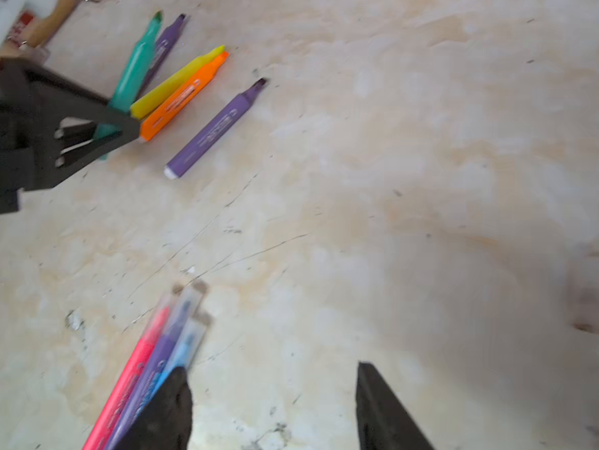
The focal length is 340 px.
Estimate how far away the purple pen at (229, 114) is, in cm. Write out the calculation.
Actual span ≈ 12.7 cm
Edges: (167, 177), (266, 78)
Span in the image = sqrt((266 - 167)^2 + (177 - 78)^2) = 140 px
Distance from the camera = focal length * actual span / span in the image = 340 * 12.7 / 140 = 30.8 cm
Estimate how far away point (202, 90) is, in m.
0.361
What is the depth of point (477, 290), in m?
0.208
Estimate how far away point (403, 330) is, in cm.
21.4
